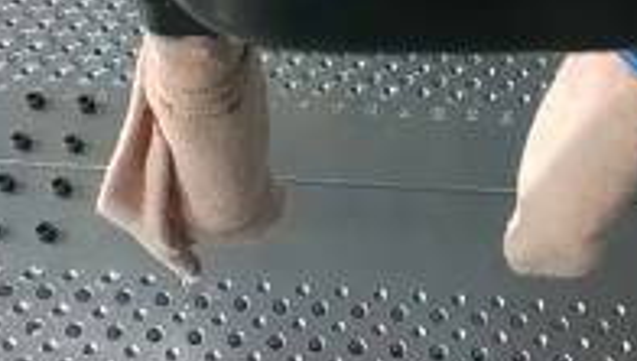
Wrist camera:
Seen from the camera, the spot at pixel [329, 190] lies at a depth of fifty-five centimetres.
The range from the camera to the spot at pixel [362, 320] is fifty centimetres.
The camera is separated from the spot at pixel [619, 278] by fifty-one centimetres.
